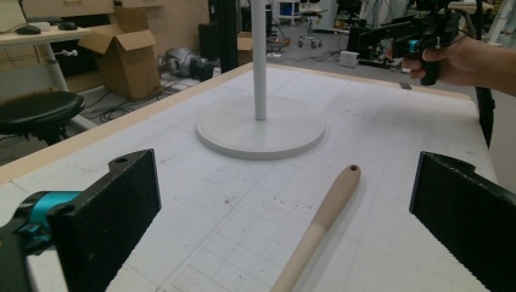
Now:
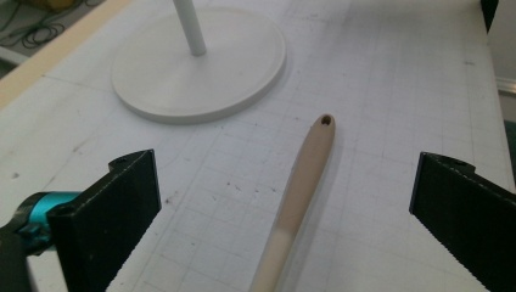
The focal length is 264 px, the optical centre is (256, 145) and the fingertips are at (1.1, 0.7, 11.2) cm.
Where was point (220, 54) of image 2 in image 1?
[277, 121]
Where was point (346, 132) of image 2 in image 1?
[369, 180]
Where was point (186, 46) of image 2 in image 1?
[253, 114]
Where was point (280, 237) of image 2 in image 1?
[315, 228]
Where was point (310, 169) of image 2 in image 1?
[340, 194]
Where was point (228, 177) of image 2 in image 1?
[275, 194]
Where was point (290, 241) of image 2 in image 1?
[322, 234]
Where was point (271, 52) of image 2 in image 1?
[315, 126]
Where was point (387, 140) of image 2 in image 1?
[402, 190]
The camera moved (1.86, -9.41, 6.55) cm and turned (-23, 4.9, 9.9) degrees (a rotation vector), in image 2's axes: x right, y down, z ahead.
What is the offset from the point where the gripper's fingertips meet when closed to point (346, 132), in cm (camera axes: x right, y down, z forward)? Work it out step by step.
Match in image 1: (369, 180)
Lens distortion: small
Without the rotation = (369, 180) rotated by (23, -4.9, -9.9) degrees = (342, 54)
Parallax in y = 54 − 132 = -78 px
Pixels from centre = 54 − 145 = -91 px
Depth = (focal length × move down − pixels from centre × move ahead) / parallax = (264 × (-9.41) − (-91) × 6.55) / (-78) = (-2484.24 − (-596.05)) / (-78) = -1888.19 / (-78) = 24.2 cm
Right of the camera = (x − centre x) × depth / focal length = (346 − 256) × 24.2 / 264 = 8.2 cm
Down from the camera = (y − centre y) × depth / focal length = (132 − 145) × 24.2 / 264 = -1.2 cm
From the fingertips = (right, down, depth) − fingertips = (8.2, -1.2, 24.2) − (1.1, 0.7, 11.2) = (7.1, -1.9, 13.0) cm
Between the fingers? no
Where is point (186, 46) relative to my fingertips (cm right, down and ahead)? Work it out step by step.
Match in image 1: (253, 114)
Lens distortion: small
Without the rotation = (253, 114) rotated by (23, -4.9, -9.9) degrees = (212, -2)
Parallax in y = -2 − 46 = -48 px
Pixels from centre = -2 − 145 = -147 px
Depth = (focal length × move down − pixels from centre × move ahead) / parallax = (264 × (-9.41) − (-147) × 6.55) / (-48) = (-2484.24 − (-962.85)) / (-48) = -1521.39 / (-48) = 31.7 cm
Right of the camera = (x − centre x) × depth / focal length = (186 − 256) × 31.7 / 264 = -8.4 cm
Down from the camera = (y − centre y) × depth / focal length = (46 − 145) × 31.7 / 264 = -11.9 cm
From the fingertips = (right, down, depth) − fingertips = (-8.4, -11.9, 31.7) − (1.1, 0.7, 11.2) = (-9.5, -12.6, 20.5) cm
Between the fingers? no
